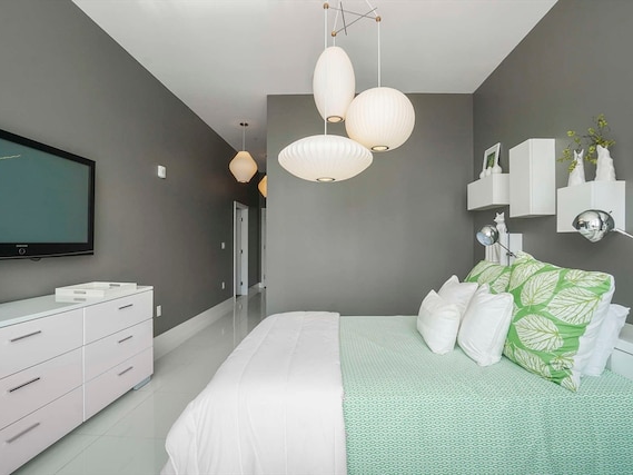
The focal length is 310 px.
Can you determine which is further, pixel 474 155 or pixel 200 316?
pixel 200 316

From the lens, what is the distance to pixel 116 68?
2.74 m

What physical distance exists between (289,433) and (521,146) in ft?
7.86

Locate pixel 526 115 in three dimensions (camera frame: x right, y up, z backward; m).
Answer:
(1.75, 1.01, -2.45)

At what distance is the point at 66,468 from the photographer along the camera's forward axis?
1.69m

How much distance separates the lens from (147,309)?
2564mm

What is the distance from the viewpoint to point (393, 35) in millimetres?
2461

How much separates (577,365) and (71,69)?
355 cm

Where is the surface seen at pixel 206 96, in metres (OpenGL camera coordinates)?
(-1.27, 1.65, -3.63)

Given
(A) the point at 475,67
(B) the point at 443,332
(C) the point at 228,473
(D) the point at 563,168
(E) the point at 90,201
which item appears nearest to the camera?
(C) the point at 228,473

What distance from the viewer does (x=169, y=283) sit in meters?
3.60

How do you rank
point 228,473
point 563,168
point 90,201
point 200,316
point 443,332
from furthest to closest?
1. point 200,316
2. point 90,201
3. point 563,168
4. point 443,332
5. point 228,473

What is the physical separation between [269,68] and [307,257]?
1974mm

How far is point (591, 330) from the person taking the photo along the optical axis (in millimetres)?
1244

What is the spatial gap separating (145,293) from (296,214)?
168 centimetres

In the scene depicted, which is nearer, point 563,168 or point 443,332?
point 443,332

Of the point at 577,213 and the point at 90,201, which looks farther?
the point at 90,201

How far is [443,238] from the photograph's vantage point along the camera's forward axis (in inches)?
135

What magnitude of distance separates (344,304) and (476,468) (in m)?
2.35

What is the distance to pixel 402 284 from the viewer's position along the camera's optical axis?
3.45 meters

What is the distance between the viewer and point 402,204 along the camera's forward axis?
3.47 m

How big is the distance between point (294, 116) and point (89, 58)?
1.83 metres

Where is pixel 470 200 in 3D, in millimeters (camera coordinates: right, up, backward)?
(1620, 385, -3134)
